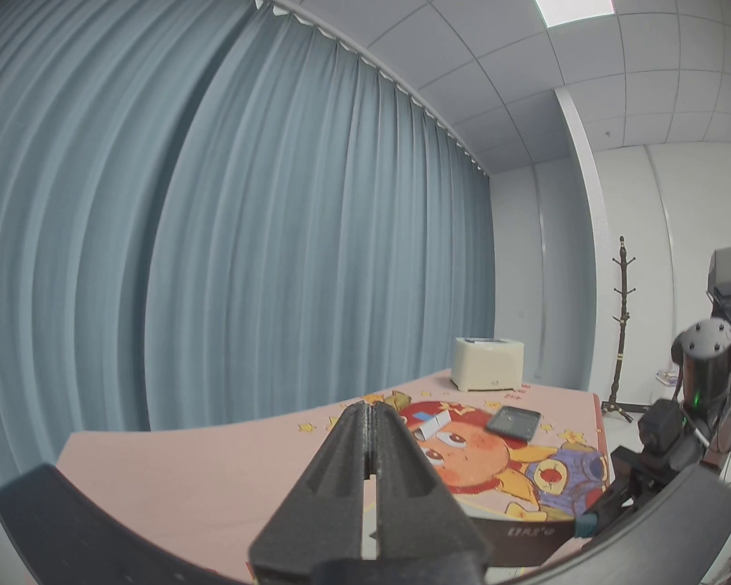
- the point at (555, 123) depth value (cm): 165
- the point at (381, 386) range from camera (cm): 140
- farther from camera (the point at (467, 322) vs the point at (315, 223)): point at (467, 322)
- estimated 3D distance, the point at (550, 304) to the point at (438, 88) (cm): 255
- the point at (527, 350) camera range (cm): 246
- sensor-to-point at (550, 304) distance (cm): 230
